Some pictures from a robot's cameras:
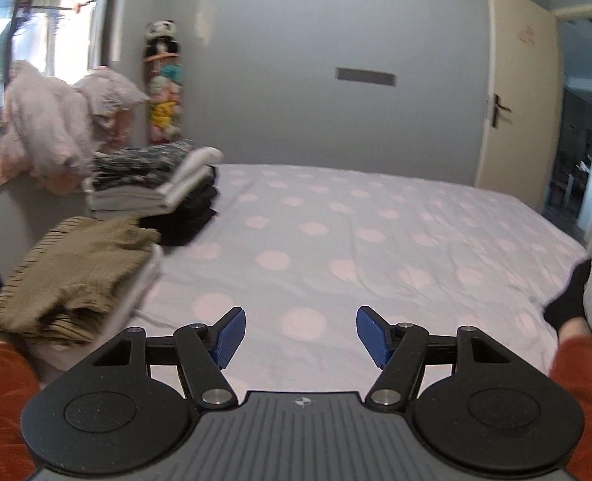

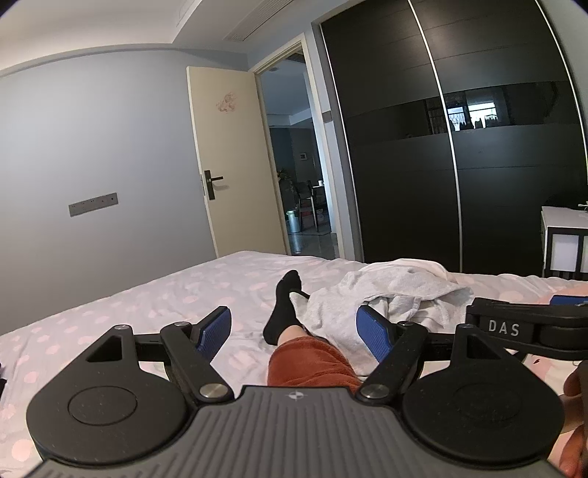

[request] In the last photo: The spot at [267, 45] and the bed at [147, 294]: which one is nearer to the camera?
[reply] the bed at [147, 294]
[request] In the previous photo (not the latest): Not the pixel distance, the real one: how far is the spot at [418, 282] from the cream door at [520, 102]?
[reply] about 204 cm
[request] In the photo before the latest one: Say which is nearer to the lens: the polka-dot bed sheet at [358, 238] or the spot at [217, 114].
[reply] the polka-dot bed sheet at [358, 238]
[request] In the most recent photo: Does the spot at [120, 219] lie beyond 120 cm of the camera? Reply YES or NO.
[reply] YES
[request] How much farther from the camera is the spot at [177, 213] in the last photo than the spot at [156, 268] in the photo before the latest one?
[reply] 156 cm
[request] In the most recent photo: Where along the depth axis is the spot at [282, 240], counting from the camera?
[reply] about 270 cm
